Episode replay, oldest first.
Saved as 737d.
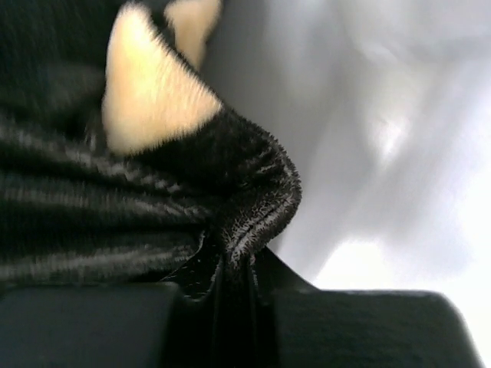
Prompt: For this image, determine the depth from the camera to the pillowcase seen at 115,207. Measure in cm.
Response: ~12.9 centimetres

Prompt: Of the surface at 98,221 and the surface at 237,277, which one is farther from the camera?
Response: The surface at 98,221

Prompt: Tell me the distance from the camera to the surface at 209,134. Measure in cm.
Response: ~12.2 centimetres

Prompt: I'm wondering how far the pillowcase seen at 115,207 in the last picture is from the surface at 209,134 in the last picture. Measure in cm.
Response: ~5.2 centimetres

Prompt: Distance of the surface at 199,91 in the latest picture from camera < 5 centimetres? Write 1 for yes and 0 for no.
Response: 0

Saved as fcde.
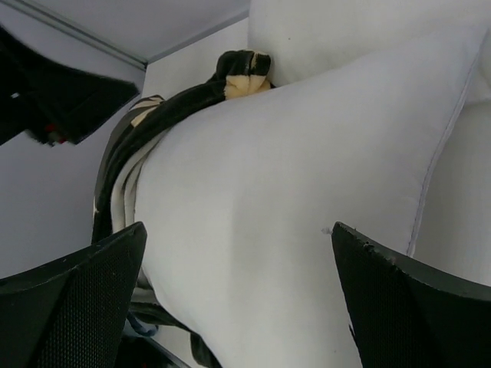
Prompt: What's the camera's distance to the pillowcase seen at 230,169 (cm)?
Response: ~25.7 centimetres

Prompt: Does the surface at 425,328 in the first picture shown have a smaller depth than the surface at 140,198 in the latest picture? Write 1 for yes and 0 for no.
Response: 1

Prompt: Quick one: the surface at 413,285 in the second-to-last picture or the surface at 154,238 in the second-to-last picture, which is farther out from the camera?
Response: The surface at 413,285 in the second-to-last picture

